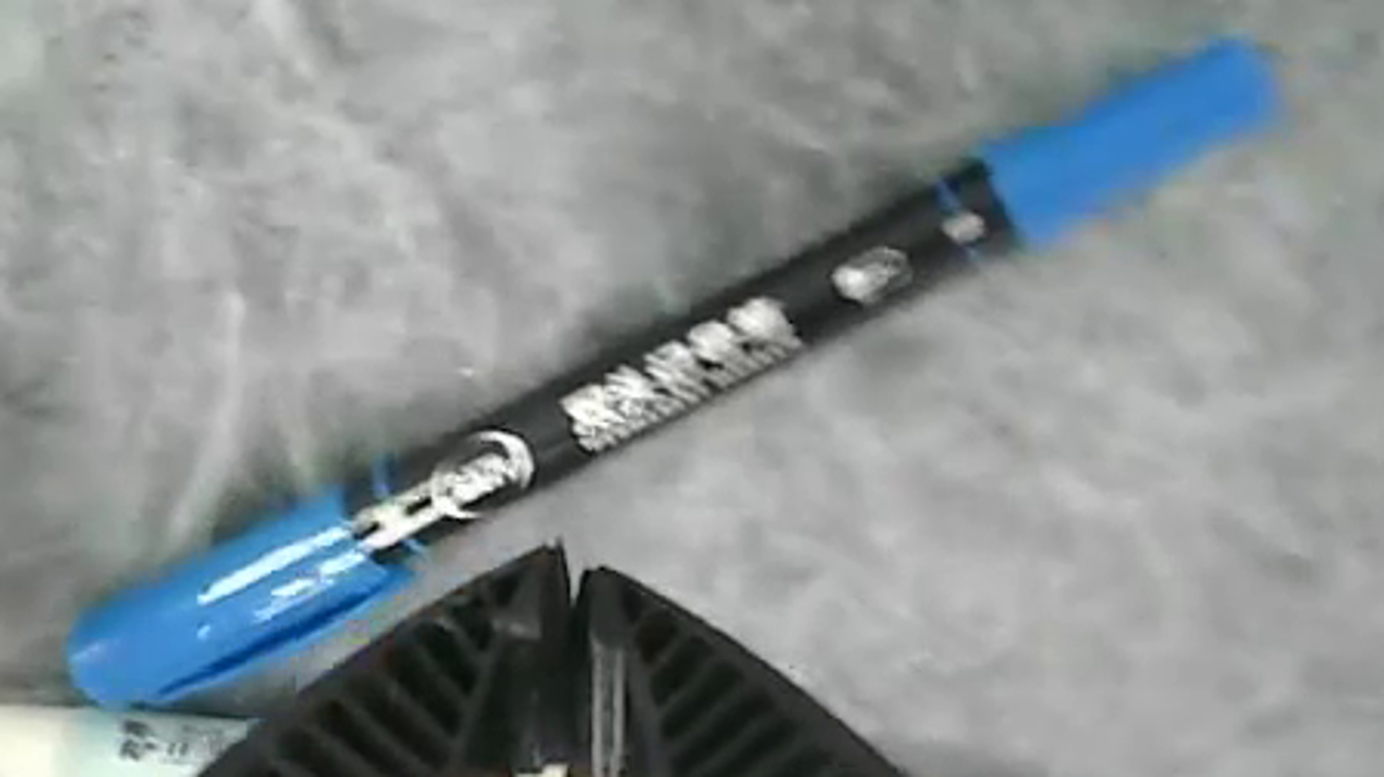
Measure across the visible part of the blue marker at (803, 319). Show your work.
Physical size ≈ 14.5 cm
Opposite edges: (81, 693), (1275, 76)
Apparent size = √((1275 - 81)² + (693 - 76)²) = 1344 px
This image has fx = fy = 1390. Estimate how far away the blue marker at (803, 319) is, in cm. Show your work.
Distance = focal length · physical size / apparent size = 1390 · 14.5 / 1344 = 15.0 cm
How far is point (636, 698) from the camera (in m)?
0.12
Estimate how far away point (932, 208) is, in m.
0.14
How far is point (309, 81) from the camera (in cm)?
13.8
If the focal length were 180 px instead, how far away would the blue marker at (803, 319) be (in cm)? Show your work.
Distance = focal length · physical size / apparent size = 180 · 14.5 / 1344 = 1.9 cm
